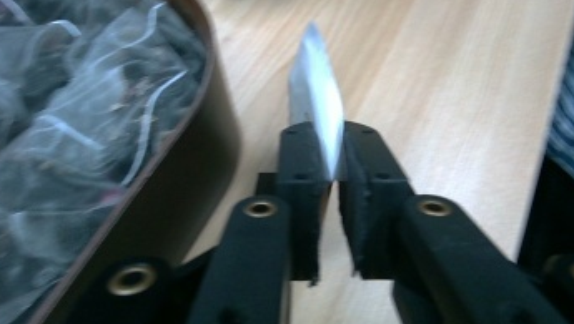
Operator: Compute the depth of the surface at (x=411, y=25) in camera coordinates. Measure in inches. Tell me briefly.
Robot: The surface at (x=411, y=25) sits about 7.4 inches away.
Operator: Find the distance between the surface at (x=7, y=120) and the camera. Measure in inches. Tell me briefly.
Robot: 4.2 inches or so.
Operator: I'm trying to tell which is farther from the camera, the surface at (x=371, y=215) or the surface at (x=270, y=7). Tell me briefly.
Robot: the surface at (x=270, y=7)
Operator: Given the surface at (x=7, y=270) and the surface at (x=15, y=42), return the one closer to the camera. Tell me briefly.
Robot: Going with the surface at (x=7, y=270).
